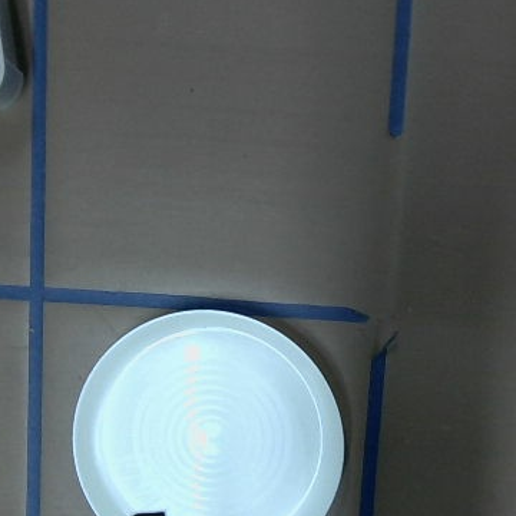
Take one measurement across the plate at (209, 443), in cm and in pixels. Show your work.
Actual size ≈ 18.9 cm
Edge pixels: (90, 371), (329, 511)
Apparent size = √((329 − 90)² + (511 − 371)²) = 277 px
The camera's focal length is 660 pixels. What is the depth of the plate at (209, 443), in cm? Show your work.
Depth = focal length × actual size / apparent size = 660 × 18.9 / 277 = 45.0 cm
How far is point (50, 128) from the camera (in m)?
0.446
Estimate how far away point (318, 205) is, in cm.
44.4
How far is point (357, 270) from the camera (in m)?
0.448
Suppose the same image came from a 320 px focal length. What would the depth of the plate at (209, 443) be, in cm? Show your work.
Depth = focal length × actual size / apparent size = 320 × 18.9 / 277 = 21.8 cm
